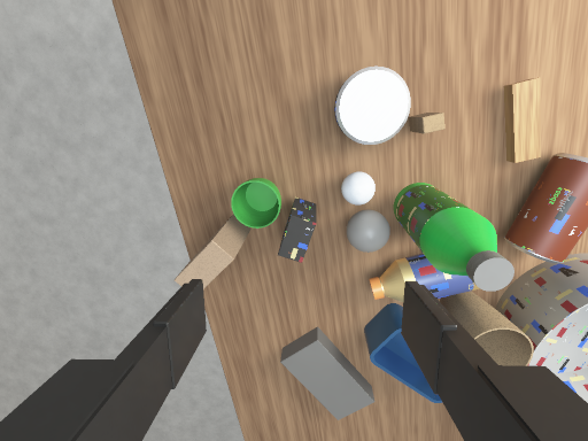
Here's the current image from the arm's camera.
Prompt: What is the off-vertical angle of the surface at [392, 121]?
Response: 90°

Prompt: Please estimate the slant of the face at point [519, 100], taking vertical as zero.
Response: 89°

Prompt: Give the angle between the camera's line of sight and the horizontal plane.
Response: 70°

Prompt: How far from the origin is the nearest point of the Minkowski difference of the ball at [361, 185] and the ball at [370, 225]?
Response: 0.8 centimeters

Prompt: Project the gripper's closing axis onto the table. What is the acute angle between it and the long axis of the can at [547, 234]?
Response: 73°

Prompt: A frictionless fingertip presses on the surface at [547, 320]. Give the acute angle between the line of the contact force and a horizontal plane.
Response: 6°

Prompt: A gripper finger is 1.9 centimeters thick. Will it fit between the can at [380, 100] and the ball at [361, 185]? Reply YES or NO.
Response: YES

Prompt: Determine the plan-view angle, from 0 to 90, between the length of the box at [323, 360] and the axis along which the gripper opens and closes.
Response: 52°

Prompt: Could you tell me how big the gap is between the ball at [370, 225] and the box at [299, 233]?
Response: 4.6 centimeters

